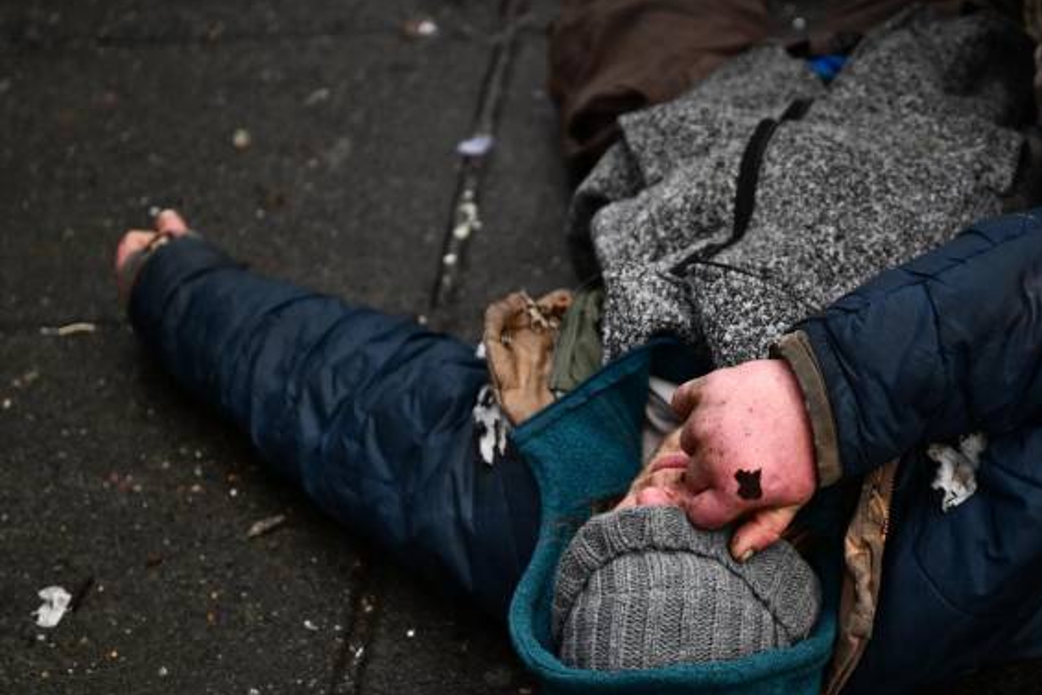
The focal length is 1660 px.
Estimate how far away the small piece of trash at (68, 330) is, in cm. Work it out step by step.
Edges: (40, 333), (97, 326)
Actual span: about 10.4 cm
Span in pixels = sqrt((97 - 40)^2 + (333 - 326)^2) = 57 px
Distance from the camera = focal length * actual span / span in pixels = 1660 * 10.4 / 57 = 302.9 cm
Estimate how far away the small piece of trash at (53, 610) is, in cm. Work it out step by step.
Edges: (52, 585), (52, 628)
Actual span: about 6.7 cm
Span in pixels = 628 - 585 = 43 px
Distance from the camera = focal length * actual span / span in pixels = 1660 * 6.7 / 43 = 258.7 cm
